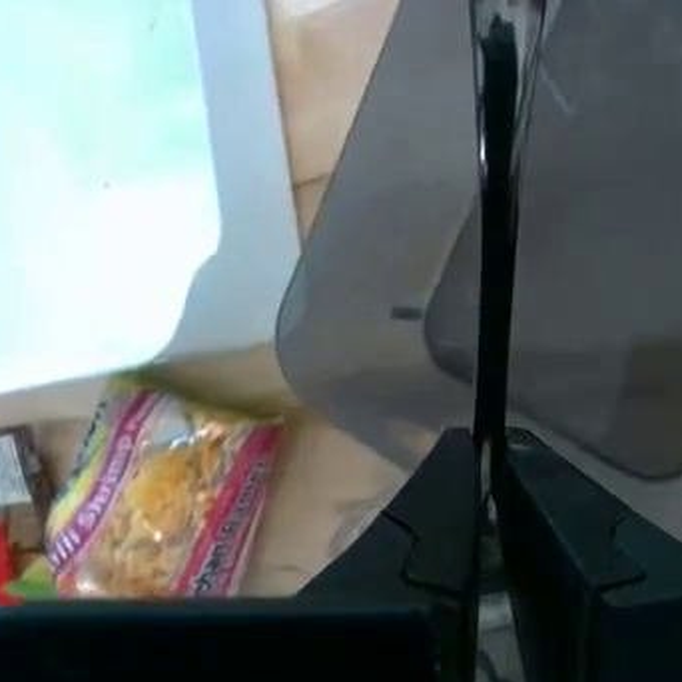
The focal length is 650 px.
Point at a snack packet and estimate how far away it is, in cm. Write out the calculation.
Position in the image: (158, 505)
Edges: (70, 479), (252, 531)
Size in pixels = √((252 − 70)² + (531 − 479)²) = 189 px
True size ≈ 8.4 cm
Depth = focal length × true size / size in pixels = 650 × 8.4 / 189 = 28.9 cm
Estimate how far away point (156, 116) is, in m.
0.33
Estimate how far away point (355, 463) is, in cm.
28.8
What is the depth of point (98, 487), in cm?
27.9
